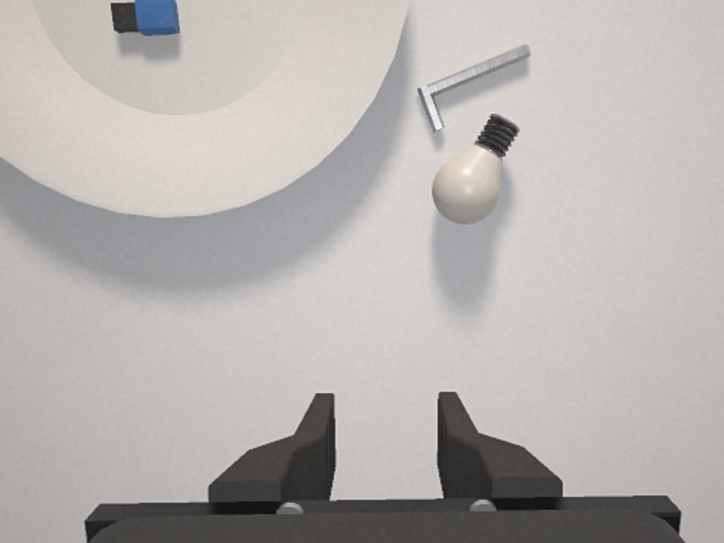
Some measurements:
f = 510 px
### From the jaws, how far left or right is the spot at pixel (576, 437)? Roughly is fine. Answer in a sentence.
My estimate is 11 centimetres right.

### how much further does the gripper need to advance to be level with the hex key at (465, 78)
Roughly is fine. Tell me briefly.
Approximately 13 centimetres.

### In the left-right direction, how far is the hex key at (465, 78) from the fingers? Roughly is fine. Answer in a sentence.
I'd say 4 centimetres right.

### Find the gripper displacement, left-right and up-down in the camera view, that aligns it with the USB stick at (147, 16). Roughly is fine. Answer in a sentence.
Slide 11 centimetres left and 15 centimetres up.

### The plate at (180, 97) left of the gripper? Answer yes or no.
yes

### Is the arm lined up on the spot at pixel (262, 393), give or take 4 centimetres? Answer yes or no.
no

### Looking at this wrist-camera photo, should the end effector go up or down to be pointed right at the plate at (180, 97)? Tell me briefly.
Up, as the camera sees it.

